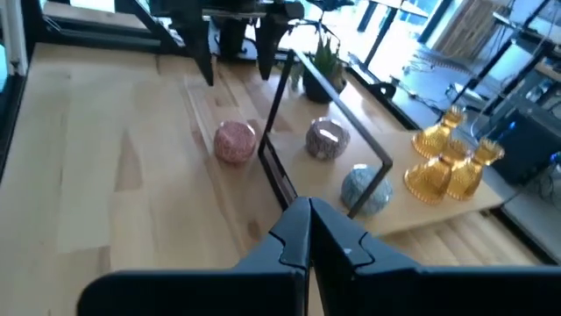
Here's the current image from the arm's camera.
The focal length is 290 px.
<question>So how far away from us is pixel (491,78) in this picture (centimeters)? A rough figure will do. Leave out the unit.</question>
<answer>335</answer>
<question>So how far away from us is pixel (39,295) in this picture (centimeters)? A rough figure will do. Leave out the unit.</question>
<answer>24</answer>
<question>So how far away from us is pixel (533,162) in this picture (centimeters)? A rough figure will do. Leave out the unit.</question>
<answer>238</answer>
